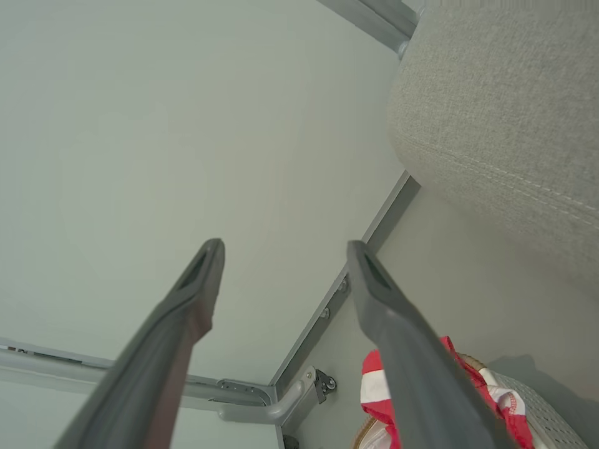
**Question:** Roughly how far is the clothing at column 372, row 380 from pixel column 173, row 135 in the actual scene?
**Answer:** 55.0 centimetres.

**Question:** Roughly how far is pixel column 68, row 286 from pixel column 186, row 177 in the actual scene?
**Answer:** 38.8 centimetres.

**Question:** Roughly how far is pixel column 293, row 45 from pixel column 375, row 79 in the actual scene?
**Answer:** 17.8 centimetres.

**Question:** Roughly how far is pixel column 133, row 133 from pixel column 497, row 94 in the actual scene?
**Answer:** 58.2 centimetres.

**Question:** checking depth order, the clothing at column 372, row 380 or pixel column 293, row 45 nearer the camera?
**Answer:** The clothing at column 372, row 380.

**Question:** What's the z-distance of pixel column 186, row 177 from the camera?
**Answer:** 62.9 centimetres.

